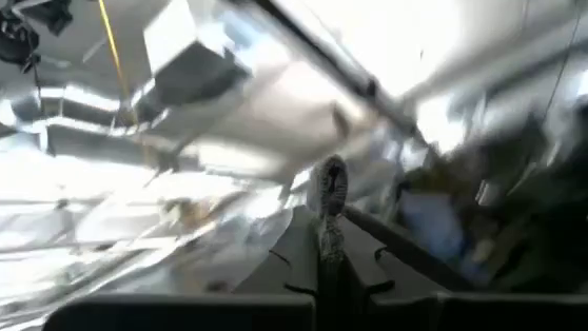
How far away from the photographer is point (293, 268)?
6.7cm

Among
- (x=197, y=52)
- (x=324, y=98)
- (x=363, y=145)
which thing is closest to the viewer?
(x=197, y=52)

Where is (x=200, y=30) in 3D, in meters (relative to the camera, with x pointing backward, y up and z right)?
(-2.224, 0.883, -0.611)

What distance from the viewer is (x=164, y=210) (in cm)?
394.3

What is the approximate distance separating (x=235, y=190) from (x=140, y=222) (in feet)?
4.006

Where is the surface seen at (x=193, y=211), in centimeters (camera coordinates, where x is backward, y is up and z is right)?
(-415.1, -56.2, -123.5)

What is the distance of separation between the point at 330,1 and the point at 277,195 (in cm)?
317.7

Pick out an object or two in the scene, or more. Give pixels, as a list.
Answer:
- towel (329, 192)

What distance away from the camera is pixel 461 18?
7.649ft

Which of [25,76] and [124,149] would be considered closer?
[25,76]

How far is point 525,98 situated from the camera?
129.55 inches

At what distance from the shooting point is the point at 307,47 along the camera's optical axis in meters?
2.055

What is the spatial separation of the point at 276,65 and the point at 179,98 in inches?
35.00

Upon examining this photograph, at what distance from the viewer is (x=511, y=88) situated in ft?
10.633

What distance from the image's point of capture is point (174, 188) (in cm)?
392.4

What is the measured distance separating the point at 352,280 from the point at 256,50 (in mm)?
2543

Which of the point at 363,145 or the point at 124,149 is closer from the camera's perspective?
the point at 124,149

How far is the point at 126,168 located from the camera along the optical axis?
11.523ft
